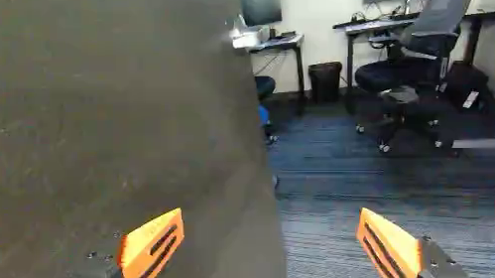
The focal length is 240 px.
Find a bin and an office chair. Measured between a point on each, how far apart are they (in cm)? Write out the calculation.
Bin: at (324, 79), depth ≈ 265.5 cm
Office chair: at (425, 23), depth ≈ 156.5 cm
Gap across the image ≈ 39.9 cm
Depth gap = 265.5 - 156.5 = 109.0 cm
Distance = √(gap across the image² + depth gap²) = √(39.9² + 109.0²) = 116.1 cm
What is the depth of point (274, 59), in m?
2.905
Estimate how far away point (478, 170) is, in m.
1.444
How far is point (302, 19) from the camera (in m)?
2.593
